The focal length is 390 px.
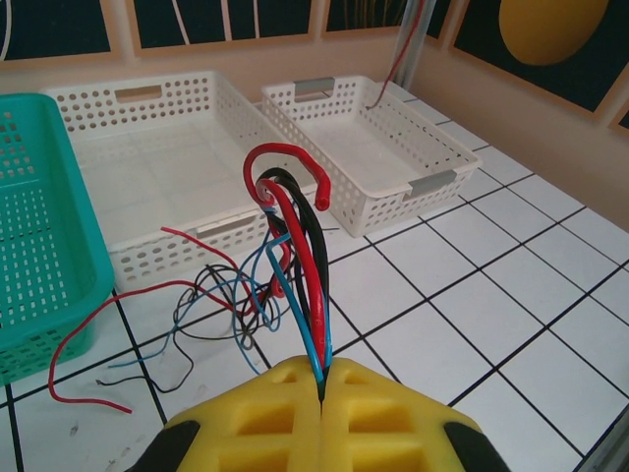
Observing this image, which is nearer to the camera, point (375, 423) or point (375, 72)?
point (375, 423)

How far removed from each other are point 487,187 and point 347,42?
41.5cm

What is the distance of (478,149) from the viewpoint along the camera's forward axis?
72.6cm

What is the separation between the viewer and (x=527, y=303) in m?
0.469

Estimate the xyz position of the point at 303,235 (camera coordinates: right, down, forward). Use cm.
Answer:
(-0.2, -0.1, 9.4)

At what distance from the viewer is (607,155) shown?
648 millimetres

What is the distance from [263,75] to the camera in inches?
28.69

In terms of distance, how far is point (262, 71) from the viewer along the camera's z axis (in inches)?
28.46

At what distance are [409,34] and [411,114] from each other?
0.353 m

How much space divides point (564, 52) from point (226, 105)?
577 millimetres

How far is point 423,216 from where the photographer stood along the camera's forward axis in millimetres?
561

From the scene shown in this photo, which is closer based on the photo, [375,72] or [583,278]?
[583,278]

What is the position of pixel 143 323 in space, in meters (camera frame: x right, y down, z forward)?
(-0.167, 0.084, 0.384)

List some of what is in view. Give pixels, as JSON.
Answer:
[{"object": "cables", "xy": [295, 236]}]

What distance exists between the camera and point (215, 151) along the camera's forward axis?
0.601m

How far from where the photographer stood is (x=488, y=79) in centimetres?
77.3

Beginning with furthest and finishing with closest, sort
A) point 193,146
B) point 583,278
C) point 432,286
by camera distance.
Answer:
point 193,146, point 583,278, point 432,286

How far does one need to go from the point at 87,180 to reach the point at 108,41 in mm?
205
